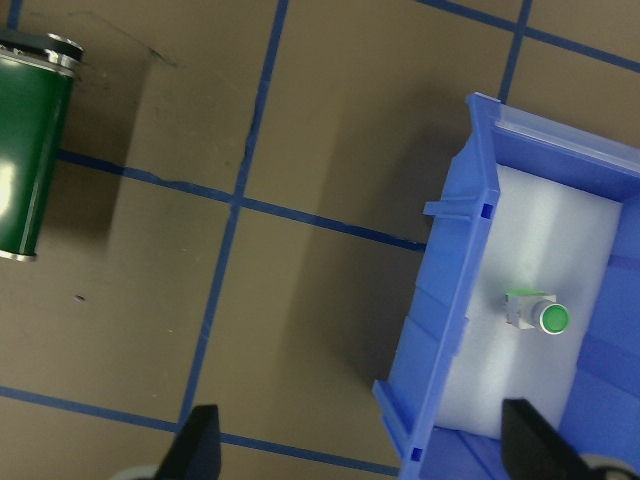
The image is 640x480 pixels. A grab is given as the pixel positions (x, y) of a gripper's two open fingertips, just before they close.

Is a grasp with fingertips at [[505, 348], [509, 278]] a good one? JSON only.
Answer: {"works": false, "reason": "misses"}

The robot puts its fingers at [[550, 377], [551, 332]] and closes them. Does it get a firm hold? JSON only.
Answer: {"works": false, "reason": "misses"}

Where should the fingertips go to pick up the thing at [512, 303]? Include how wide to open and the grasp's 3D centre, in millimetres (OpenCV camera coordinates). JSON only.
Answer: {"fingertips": [[527, 344], [549, 279]], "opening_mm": 67, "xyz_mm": [208, 70, 448]}

